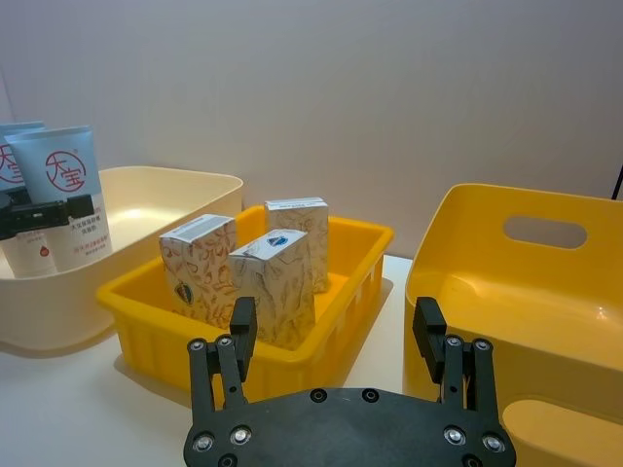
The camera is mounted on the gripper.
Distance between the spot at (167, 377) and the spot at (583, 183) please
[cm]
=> 45.4 cm.
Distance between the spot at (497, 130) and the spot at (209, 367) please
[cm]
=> 40.8 cm.
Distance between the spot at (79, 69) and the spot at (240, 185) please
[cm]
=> 36.6 cm.
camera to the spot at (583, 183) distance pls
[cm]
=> 41.1 cm.
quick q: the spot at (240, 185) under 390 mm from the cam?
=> No.
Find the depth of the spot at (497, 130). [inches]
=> 16.7 in.
